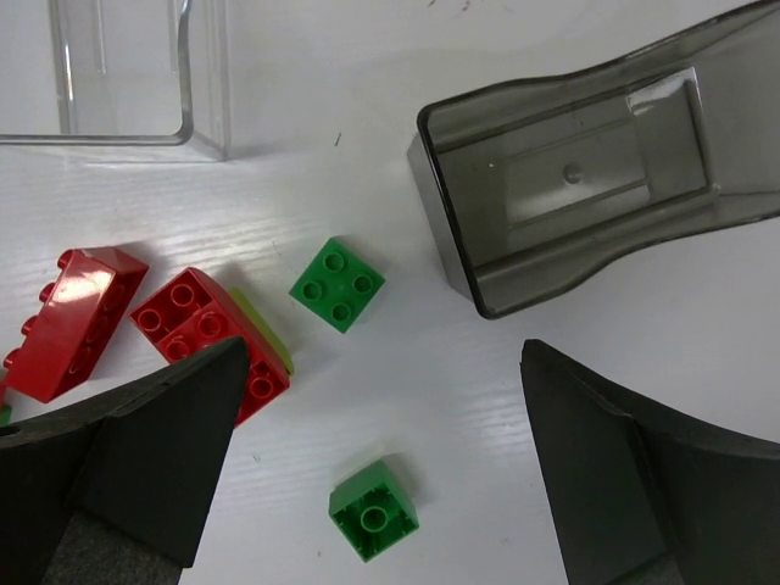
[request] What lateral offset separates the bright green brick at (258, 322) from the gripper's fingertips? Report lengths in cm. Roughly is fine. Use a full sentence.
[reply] The left-right offset of the bright green brick at (258, 322) with respect to the end effector is 6 cm left.
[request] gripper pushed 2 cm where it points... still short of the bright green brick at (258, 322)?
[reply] Yep.
